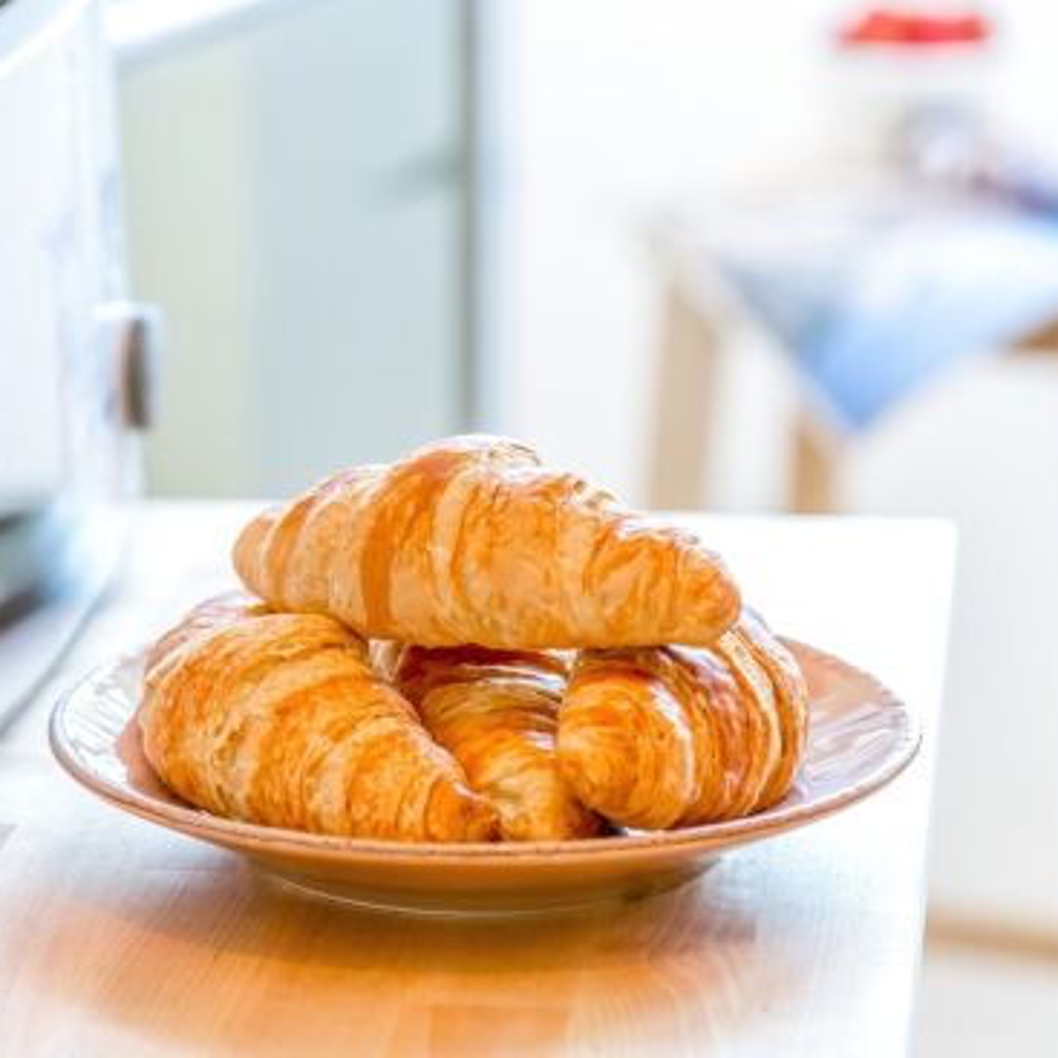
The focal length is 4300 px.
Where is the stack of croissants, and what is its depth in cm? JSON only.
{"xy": [474, 667], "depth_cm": 122.2}
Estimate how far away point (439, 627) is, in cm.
119.5
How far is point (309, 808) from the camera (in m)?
1.17
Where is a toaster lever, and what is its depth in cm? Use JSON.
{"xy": [134, 361], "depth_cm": 154.4}
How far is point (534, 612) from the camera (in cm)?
118.0
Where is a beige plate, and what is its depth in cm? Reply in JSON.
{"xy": [500, 869], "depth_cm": 115.7}
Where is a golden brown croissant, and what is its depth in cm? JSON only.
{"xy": [482, 557], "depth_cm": 118.5}
